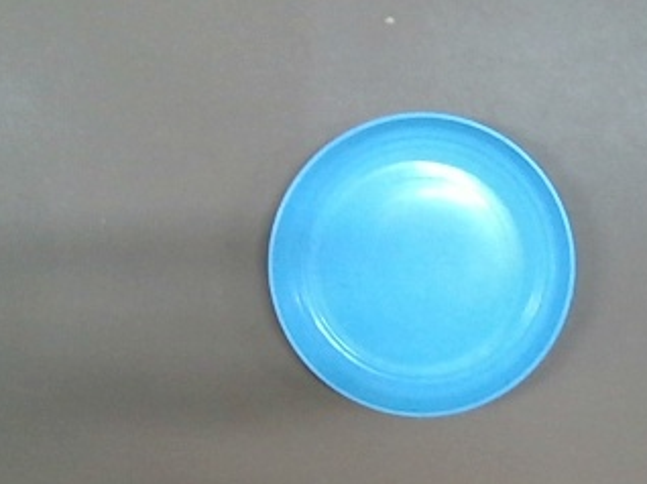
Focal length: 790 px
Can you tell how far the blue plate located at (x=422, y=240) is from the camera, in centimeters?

52.3

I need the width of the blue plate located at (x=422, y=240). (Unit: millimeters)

199

